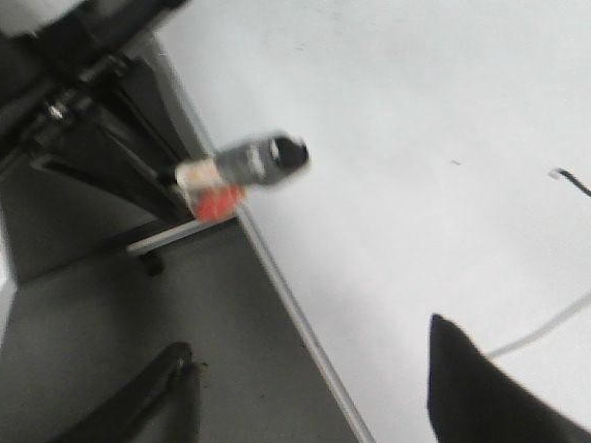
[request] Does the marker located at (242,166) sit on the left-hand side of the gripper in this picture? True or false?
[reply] true
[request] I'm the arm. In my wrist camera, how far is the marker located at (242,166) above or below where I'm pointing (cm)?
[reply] 2.7 centimetres up
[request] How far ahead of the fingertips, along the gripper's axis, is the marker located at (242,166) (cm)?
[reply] 9.7 centimetres
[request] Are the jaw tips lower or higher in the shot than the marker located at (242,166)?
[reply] lower
